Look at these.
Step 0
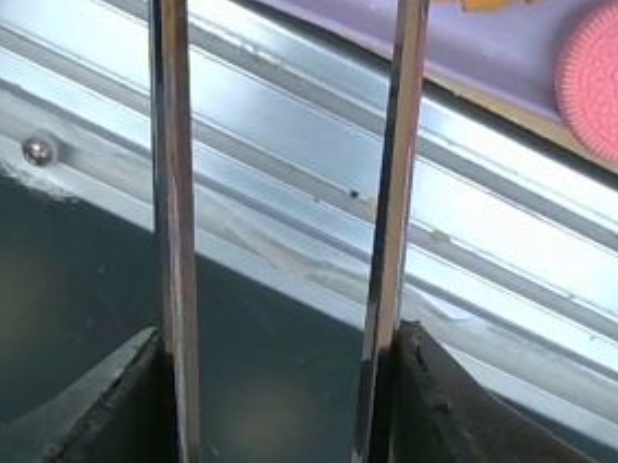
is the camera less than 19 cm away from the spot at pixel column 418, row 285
no
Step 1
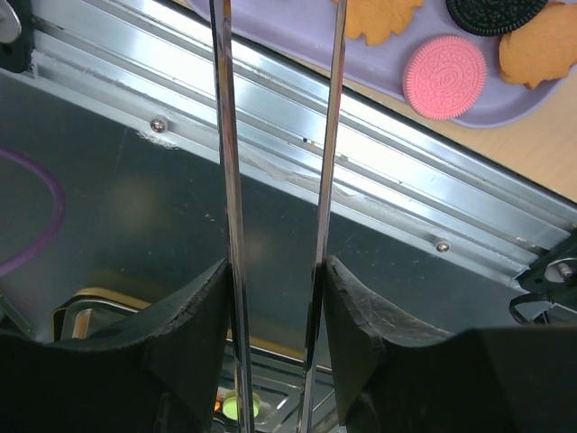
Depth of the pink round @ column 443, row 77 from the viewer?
19.6 cm
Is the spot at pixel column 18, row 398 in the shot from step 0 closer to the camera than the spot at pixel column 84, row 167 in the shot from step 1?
no
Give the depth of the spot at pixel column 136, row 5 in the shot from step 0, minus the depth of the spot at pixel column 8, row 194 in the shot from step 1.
-5.7 cm
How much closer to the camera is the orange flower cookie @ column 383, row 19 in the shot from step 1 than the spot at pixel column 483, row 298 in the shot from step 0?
10.5 cm
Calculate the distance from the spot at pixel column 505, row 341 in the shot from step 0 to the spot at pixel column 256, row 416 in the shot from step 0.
10.0 cm
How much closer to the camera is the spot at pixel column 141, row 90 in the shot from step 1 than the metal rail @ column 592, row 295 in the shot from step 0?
4.0 cm
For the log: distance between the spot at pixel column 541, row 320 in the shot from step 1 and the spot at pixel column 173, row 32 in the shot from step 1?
39.5 cm
